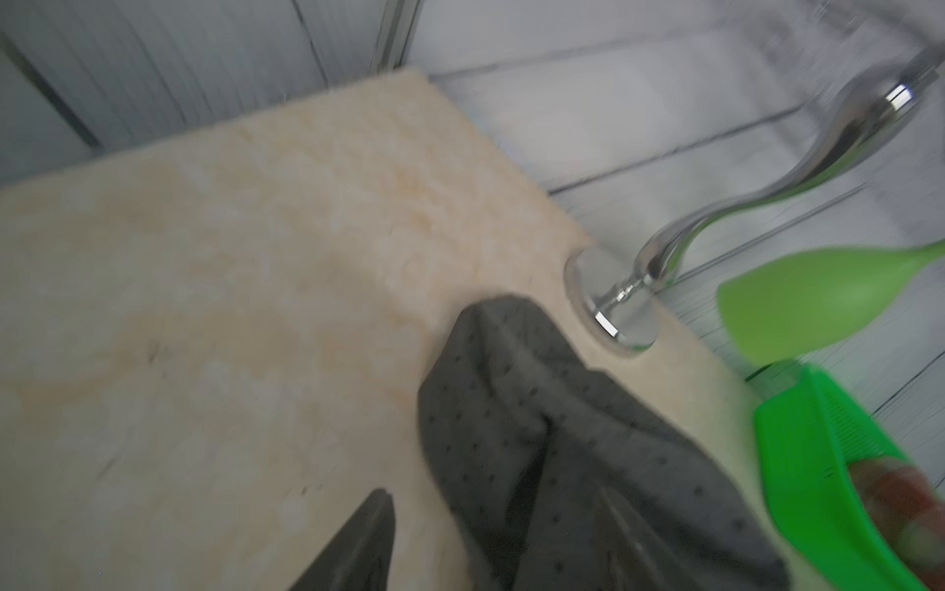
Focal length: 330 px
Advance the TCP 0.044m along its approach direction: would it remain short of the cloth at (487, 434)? Yes.
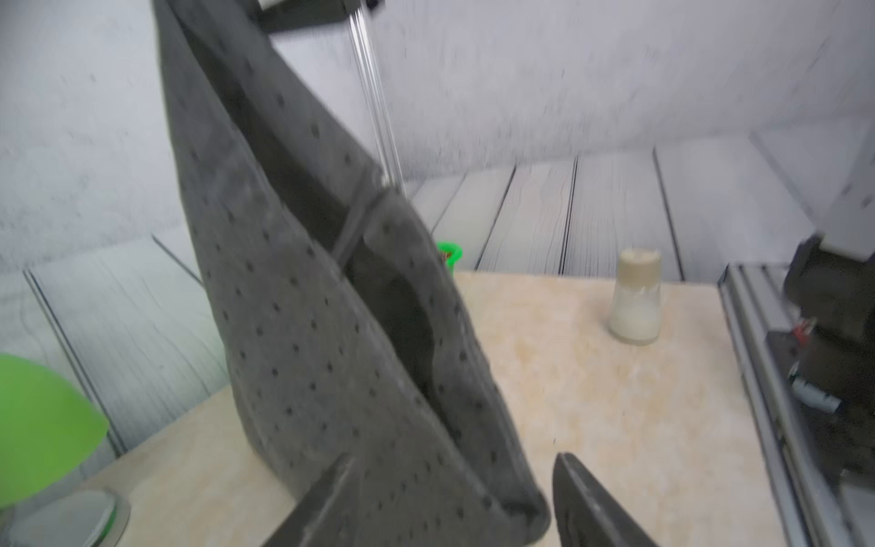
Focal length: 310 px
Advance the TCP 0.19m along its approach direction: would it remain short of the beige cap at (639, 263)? Yes.
